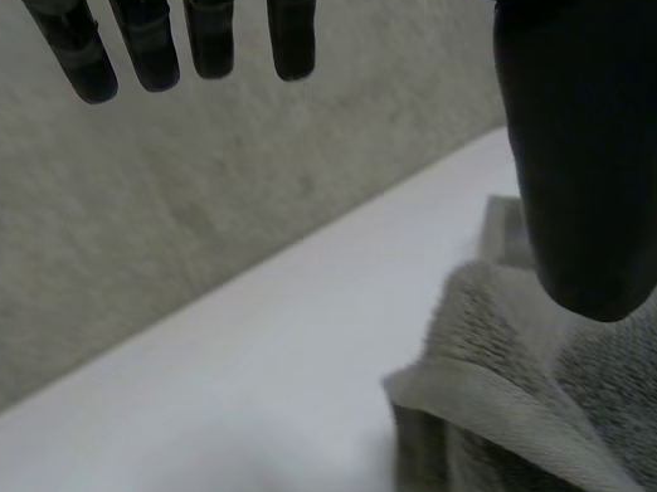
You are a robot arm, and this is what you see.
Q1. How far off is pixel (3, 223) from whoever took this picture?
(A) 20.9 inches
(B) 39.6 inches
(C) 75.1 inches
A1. (A) 20.9 inches

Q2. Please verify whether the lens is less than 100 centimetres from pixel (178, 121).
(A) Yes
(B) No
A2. (A) Yes

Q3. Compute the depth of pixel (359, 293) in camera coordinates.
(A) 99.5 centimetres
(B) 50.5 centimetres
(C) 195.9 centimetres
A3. (B) 50.5 centimetres

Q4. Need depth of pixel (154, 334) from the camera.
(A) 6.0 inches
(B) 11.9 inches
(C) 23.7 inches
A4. (C) 23.7 inches

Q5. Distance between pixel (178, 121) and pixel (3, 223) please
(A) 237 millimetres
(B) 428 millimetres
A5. (A) 237 millimetres

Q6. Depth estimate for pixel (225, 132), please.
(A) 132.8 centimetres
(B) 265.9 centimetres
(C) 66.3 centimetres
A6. (C) 66.3 centimetres

